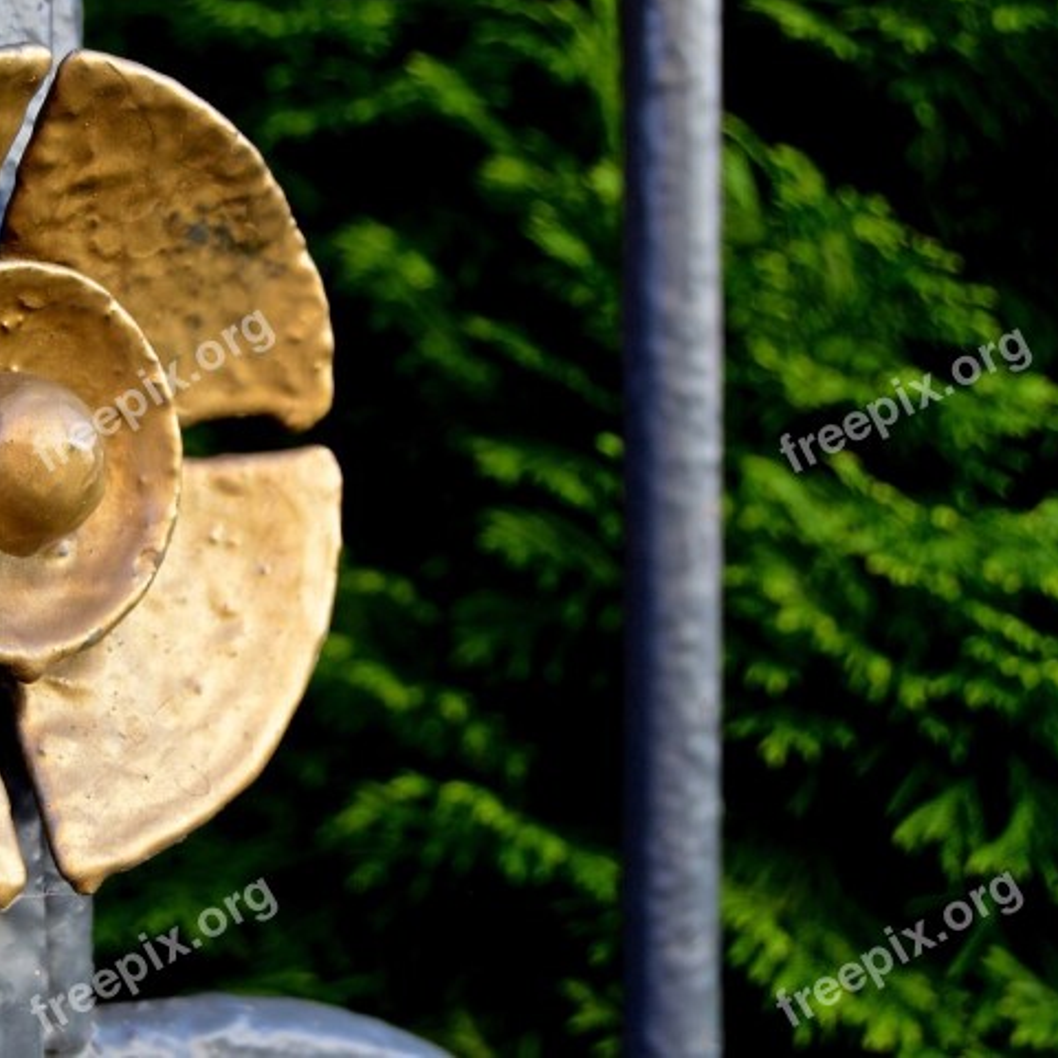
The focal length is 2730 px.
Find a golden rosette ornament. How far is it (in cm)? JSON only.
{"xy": [12, 476], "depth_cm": 37.1}
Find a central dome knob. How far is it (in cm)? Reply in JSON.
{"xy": [18, 463], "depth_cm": 37.1}
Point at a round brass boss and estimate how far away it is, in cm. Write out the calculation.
Pixel: (18, 465)
Edge pixels: (18, 262), (23, 676)
Apparent size = √((23 - 18)² + (676 - 262)²) = 414 px
Actual size ≈ 5.8 cm
Depth = focal length × actual size / apparent size = 2730 × 5.8 / 414 = 38.2 cm
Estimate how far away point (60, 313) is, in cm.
38.9
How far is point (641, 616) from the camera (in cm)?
41.6
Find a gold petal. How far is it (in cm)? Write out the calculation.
Pixel: (192, 665)
Edge pixels: (64, 872), (324, 449)
Apparent size = √((324 - 64)² + (872 - 449)²) = 497 px
Actual size ≈ 7.3 cm
Depth = focal length × actual size / apparent size = 2730 × 7.3 / 497 = 40.1 cm
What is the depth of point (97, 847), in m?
0.380
